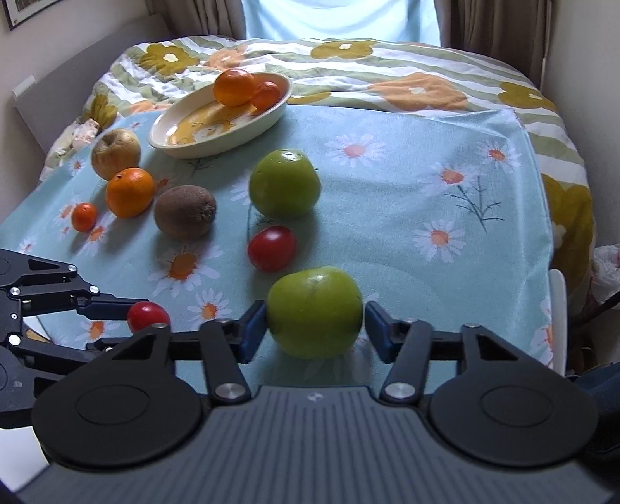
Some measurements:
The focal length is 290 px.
If image x increased to the left instead, would the x of the small orange fruit at (130, 191) minus the x of the green apple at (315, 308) be positive or negative?
positive
If a second camera were placed far out along the first camera's view direction, facing back at it, which object would it see as closer, the green apple or the small orange fruit at (130, 191)?
the small orange fruit
Which way, left or right in the camera's view, would the small orange fruit at (130, 191) move if kicked on the side turned away from the green apple?
right
